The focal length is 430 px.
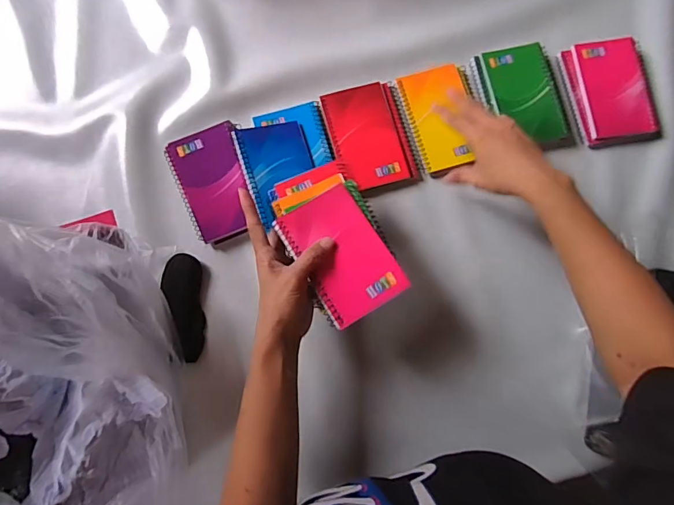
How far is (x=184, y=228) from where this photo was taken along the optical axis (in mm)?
514

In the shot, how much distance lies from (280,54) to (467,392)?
18.44 inches

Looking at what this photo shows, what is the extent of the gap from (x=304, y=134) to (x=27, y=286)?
331 millimetres

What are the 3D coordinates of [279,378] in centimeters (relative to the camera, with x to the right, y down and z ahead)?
(-5.5, 11.9, 40.9)

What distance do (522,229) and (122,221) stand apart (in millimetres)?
480

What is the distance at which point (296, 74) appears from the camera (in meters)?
0.54

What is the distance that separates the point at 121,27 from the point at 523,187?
1.709 feet

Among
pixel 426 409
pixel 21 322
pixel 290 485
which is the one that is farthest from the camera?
pixel 426 409

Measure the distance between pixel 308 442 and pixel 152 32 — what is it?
1.766ft

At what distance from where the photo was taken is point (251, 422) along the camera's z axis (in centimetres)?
40.0

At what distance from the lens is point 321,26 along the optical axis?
0.56 metres

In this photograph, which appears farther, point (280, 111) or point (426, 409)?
point (280, 111)

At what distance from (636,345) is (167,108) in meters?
0.55

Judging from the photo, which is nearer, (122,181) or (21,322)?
(21,322)

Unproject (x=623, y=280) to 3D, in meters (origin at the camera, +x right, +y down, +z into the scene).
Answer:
(0.233, 0.023, 0.349)

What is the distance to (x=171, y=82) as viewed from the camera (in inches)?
21.05

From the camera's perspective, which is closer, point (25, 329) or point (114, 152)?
point (25, 329)

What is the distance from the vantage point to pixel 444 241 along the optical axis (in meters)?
0.53

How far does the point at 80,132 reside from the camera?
532 mm

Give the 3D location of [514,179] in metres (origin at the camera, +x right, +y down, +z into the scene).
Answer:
(0.173, -0.071, 0.420)

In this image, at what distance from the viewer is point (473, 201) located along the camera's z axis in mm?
535

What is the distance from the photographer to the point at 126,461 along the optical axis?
0.42 m

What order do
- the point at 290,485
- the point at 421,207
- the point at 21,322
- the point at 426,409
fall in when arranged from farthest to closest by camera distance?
1. the point at 421,207
2. the point at 426,409
3. the point at 290,485
4. the point at 21,322
